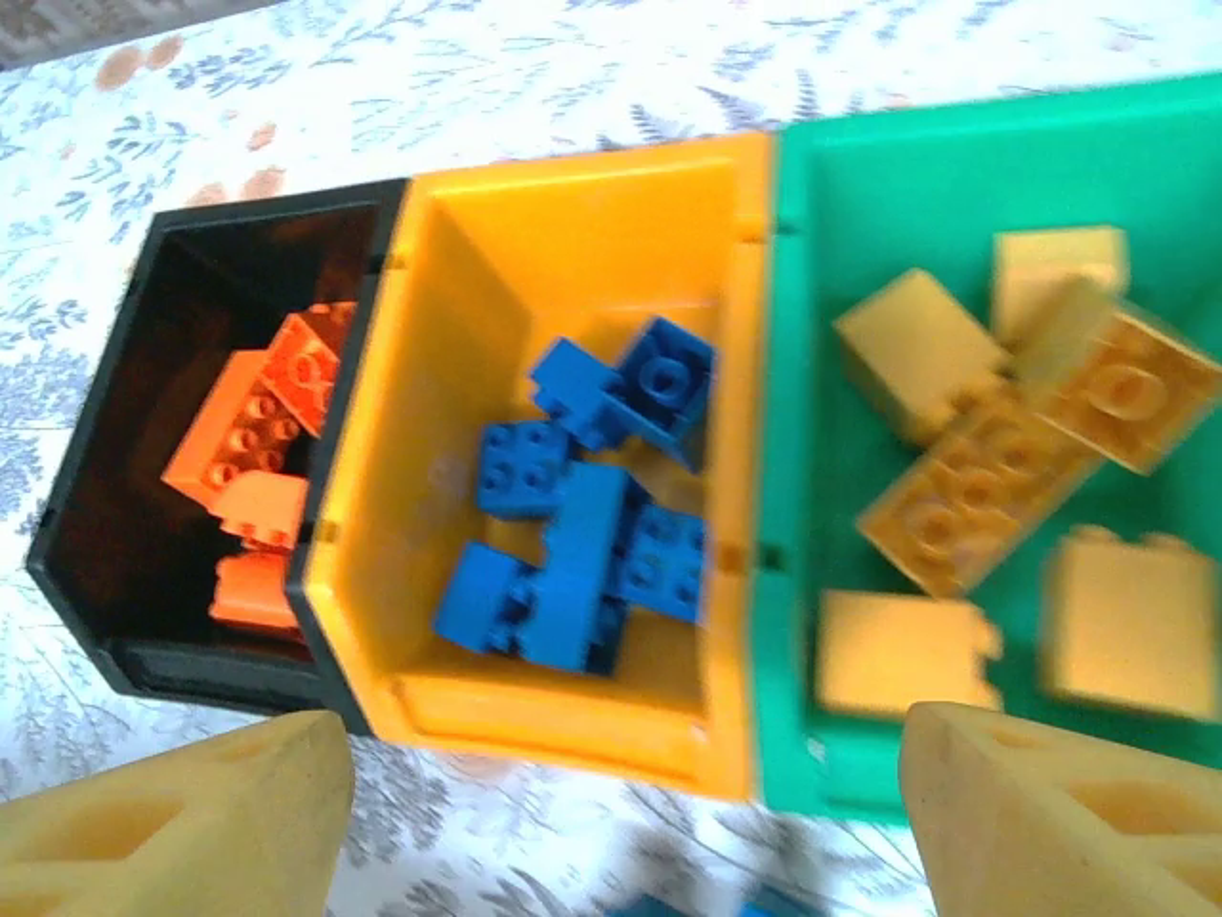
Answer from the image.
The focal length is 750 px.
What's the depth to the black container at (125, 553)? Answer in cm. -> 27.1 cm from the camera.
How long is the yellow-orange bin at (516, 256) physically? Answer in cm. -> Best guess, 18.0 cm.
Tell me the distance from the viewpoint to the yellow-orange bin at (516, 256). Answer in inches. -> Somewhere near 10.4 in.
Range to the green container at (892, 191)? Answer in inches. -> Close to 8.3 in.
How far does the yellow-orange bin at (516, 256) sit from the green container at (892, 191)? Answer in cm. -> Approximately 12.6 cm.
